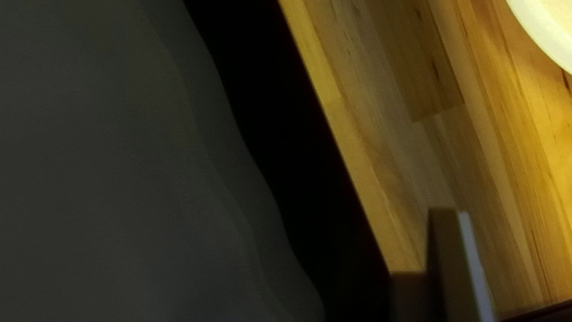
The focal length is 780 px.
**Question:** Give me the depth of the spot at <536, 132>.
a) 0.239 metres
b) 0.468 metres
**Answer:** b) 0.468 metres

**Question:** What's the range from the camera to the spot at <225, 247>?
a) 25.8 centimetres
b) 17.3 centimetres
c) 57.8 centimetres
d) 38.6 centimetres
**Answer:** c) 57.8 centimetres

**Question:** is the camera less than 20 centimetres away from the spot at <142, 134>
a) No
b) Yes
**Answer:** a) No

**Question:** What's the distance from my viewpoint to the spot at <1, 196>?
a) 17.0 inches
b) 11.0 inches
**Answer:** a) 17.0 inches

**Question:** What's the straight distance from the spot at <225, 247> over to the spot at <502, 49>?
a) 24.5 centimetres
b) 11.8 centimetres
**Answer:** a) 24.5 centimetres

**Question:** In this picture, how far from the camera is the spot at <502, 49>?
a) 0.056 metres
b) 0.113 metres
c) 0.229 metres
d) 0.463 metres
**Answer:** d) 0.463 metres

